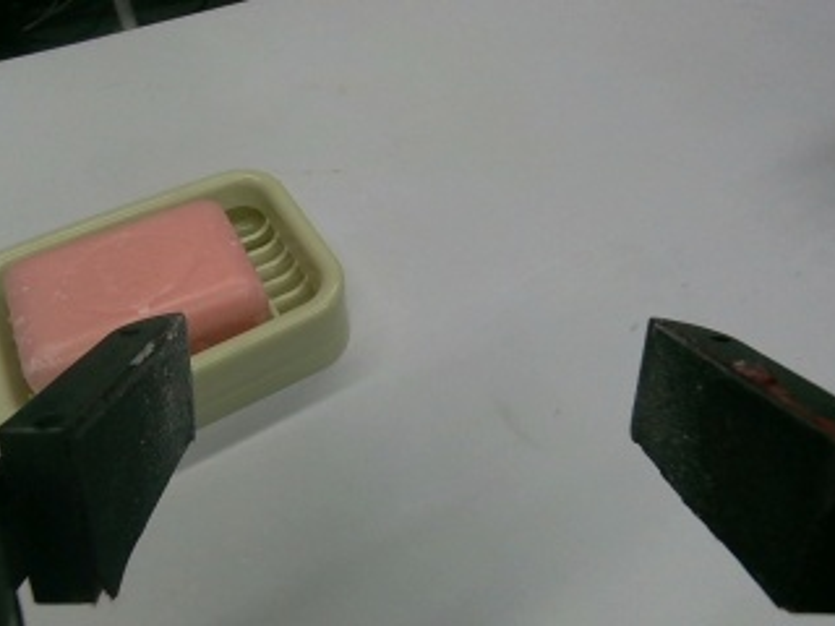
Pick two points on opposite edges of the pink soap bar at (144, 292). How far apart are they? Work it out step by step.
Real size ≈ 7.5 cm
Opposite edges: (14, 336), (246, 259)
Size in pixels = √((246 − 14)² + (336 − 259)²) = 244 px
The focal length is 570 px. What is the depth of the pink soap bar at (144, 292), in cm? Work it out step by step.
Distance from the camera = focal length × real size / size in pixels = 570 × 7.5 / 244 = 17.5 cm
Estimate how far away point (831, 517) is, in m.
0.063
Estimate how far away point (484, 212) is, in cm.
26.6
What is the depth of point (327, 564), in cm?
17.6
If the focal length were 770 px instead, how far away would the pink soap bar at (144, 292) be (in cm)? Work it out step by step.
Distance from the camera = focal length × real size / size in pixels = 770 × 7.5 / 244 = 23.7 cm
